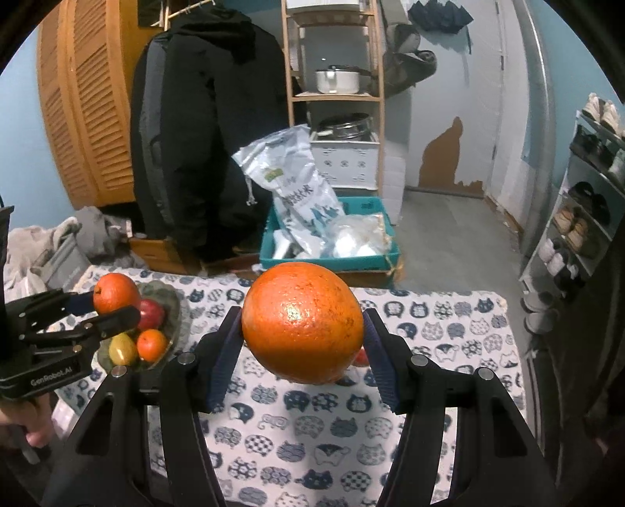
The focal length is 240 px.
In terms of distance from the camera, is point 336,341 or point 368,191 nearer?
point 336,341

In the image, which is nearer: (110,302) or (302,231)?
(110,302)

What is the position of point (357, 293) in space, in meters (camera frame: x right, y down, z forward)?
(0.105, 0.079, 0.445)

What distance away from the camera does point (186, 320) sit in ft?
1.449

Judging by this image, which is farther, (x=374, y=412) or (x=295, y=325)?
(x=374, y=412)

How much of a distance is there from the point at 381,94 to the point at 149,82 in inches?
27.46

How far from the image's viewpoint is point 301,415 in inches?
11.94

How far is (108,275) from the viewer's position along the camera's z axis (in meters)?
0.151

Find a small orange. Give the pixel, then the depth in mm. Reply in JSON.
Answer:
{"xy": [151, 345], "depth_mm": 348}

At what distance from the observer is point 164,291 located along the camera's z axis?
0.499m

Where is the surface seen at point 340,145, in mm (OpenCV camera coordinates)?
(117, -328, 683)

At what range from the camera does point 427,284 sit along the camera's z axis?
93.0 cm

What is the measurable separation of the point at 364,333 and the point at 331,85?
76.9 cm

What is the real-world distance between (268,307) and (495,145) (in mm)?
1904

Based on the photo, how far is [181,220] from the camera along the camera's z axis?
64.4 centimetres

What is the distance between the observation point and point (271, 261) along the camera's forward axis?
58.6 centimetres

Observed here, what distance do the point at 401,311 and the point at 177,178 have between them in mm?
617

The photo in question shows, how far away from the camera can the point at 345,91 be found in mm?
635
